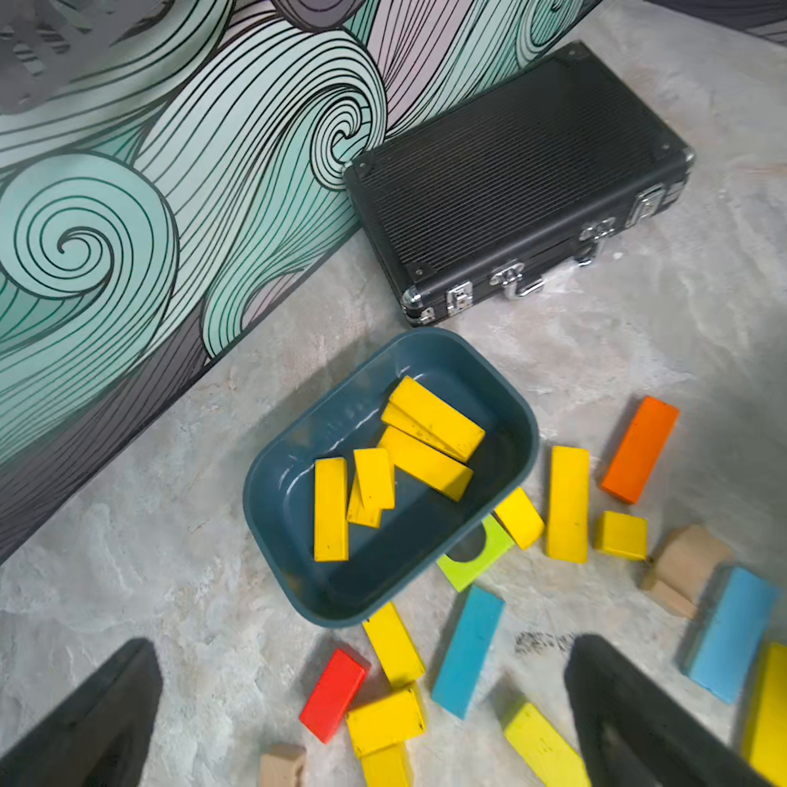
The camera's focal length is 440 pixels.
the teal bin at (279,490) left/right from fingers: Left: 81 millimeters.
the teal bin at (279,490) ahead of fingertips along the gripper's pointing direction: 284 millimeters.
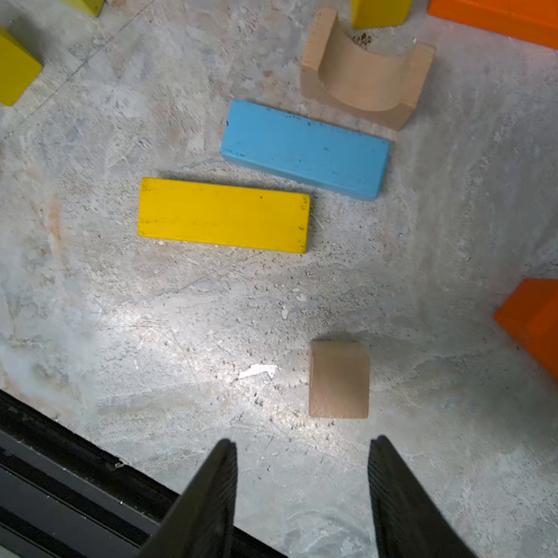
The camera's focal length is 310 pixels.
the small plain-wood cuboid left/right from fingers: Right: 22 millimeters.
the light-blue bar at (306,149) ahead of fingertips along the gripper's pointing direction: 115 millimeters.
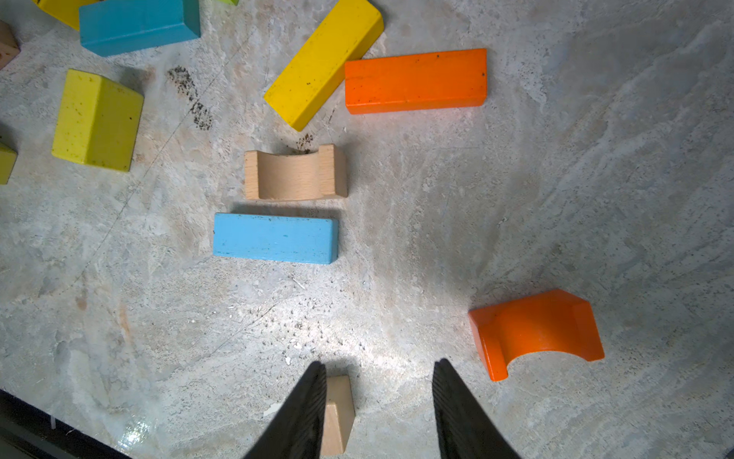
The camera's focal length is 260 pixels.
the orange arch at (536,330) left/right from fingers: Right: 99 millimeters.
the orange arch at (536,330) ahead of fingertips along the gripper's pointing direction: 51 millimeters.
